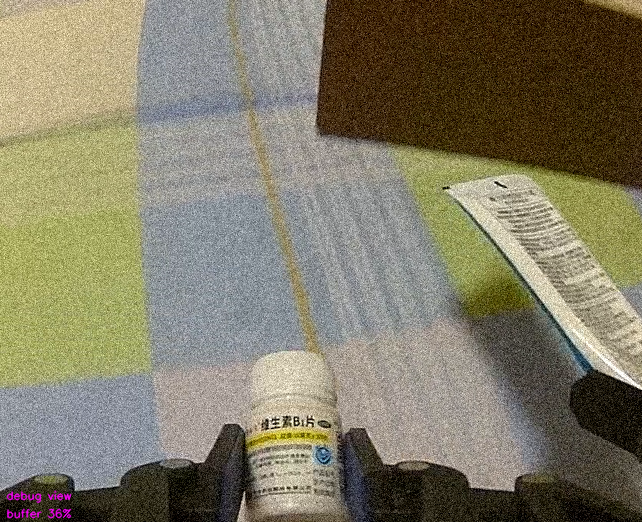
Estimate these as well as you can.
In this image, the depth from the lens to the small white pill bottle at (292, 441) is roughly 13.8 cm.
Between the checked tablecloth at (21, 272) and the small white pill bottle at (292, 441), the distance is 19.1 cm.
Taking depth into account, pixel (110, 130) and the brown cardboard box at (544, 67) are 25.0 cm apart.
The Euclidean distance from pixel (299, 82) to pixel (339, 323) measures 18.3 cm.
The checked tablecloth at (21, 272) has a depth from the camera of 25.9 cm.
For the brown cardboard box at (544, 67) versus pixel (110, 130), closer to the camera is the brown cardboard box at (544, 67).
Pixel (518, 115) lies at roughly 30.5 cm from the camera.
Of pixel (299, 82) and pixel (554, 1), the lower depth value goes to pixel (554, 1).
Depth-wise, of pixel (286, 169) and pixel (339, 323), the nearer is pixel (339, 323).
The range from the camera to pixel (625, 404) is 14.2 cm.
